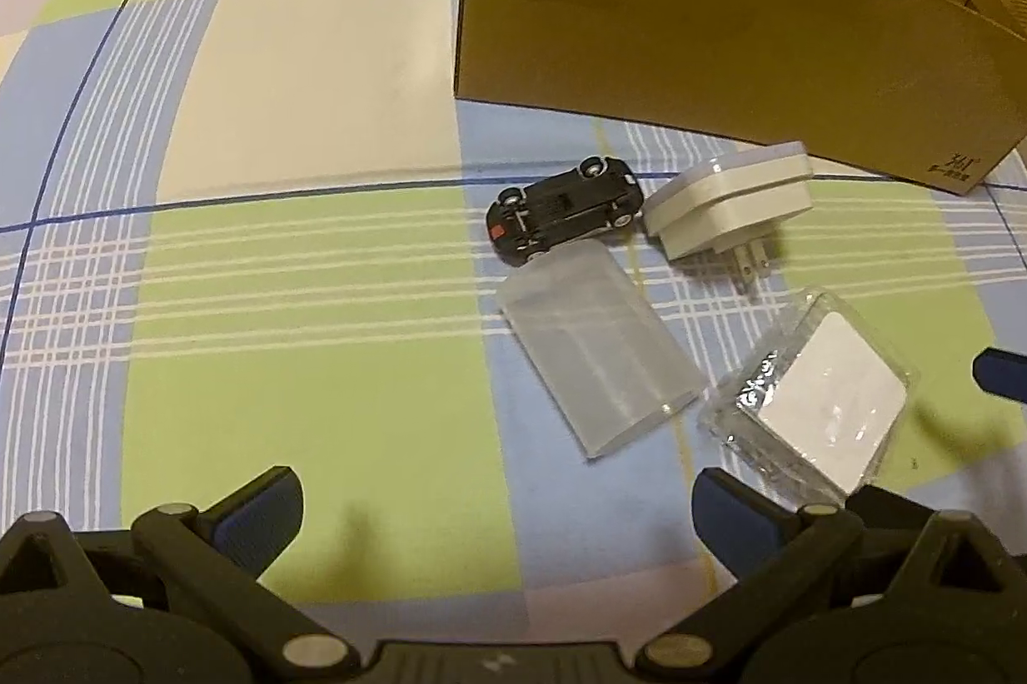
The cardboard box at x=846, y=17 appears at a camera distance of 22 centimeters.
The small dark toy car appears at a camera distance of 25 centimeters.
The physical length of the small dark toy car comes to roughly 7 centimeters.
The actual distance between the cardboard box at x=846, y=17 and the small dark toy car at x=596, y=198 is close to 14 centimeters.
